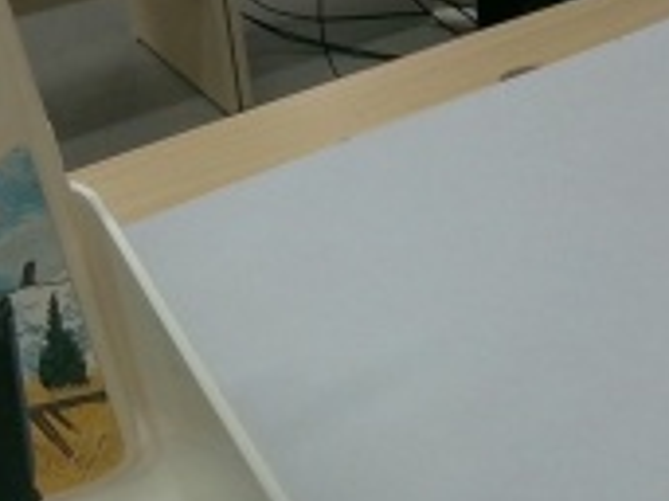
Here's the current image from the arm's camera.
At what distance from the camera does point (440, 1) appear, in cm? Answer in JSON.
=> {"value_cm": 219.9}
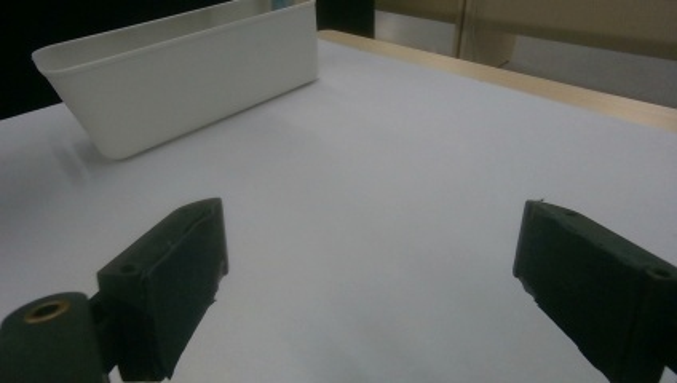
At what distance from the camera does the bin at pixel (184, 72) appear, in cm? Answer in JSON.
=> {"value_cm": 33.6}
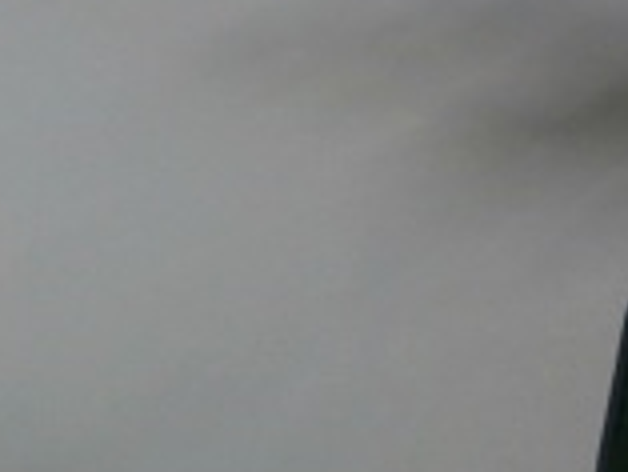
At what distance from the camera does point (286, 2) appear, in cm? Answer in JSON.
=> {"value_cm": 45.5}
